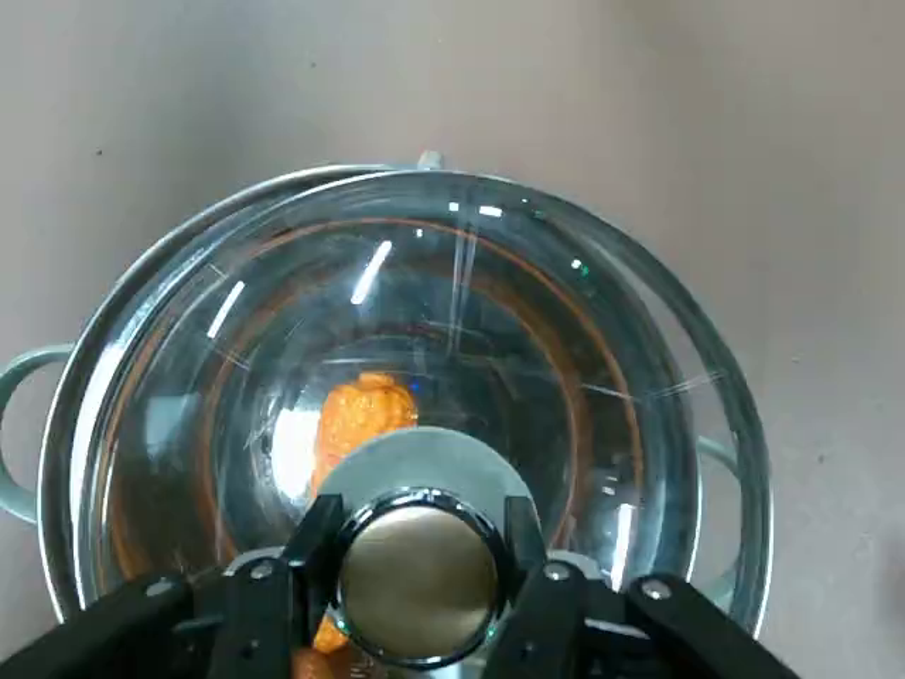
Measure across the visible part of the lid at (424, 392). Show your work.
Physical size ≈ 22.1 cm
Edges: (86, 380), (750, 404)
Size in the image = √((750 − 86)² + (404 − 380)²) = 664 px
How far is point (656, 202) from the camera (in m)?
0.352
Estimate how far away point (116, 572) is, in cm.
18.8
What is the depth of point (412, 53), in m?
0.348
